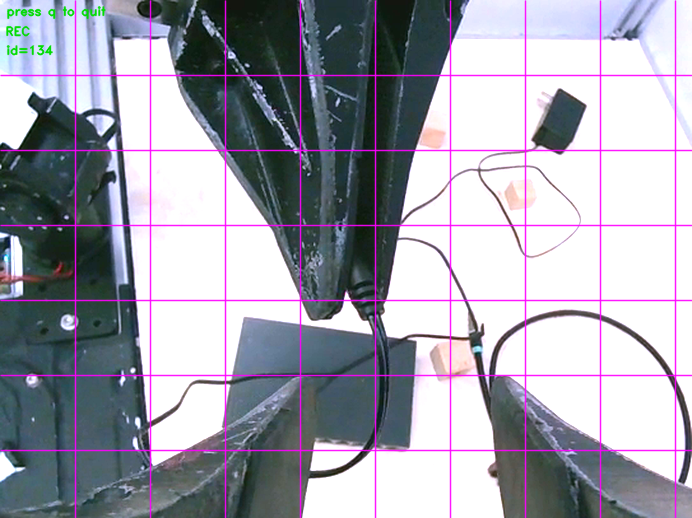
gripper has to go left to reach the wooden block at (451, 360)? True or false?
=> false
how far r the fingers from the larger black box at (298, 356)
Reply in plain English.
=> Close to 351 millimetres.
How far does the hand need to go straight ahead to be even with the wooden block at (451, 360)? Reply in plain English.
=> Looks like 214 millimetres.
